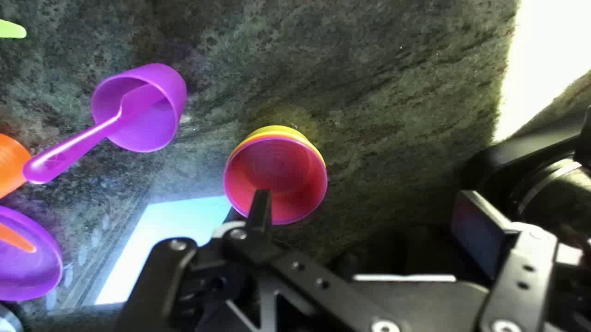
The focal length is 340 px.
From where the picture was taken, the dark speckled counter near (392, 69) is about 15.2 inches away.
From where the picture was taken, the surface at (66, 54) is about 14.3 inches away.
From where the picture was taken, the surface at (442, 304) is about 3.4 inches away.
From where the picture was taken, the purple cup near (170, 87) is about 13.1 inches away.
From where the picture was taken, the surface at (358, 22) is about 14.1 inches away.
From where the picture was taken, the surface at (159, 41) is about 14.2 inches away.
